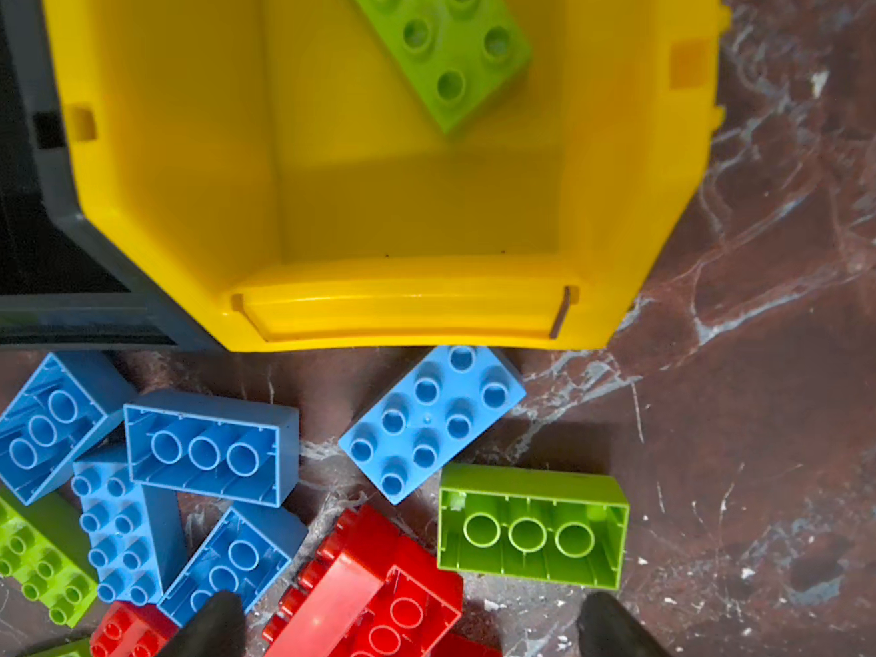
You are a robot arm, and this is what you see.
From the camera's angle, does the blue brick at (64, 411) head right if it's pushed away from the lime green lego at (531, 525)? no
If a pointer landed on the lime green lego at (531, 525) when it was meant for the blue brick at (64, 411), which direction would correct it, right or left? left
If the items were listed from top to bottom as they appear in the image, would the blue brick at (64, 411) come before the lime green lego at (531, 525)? yes
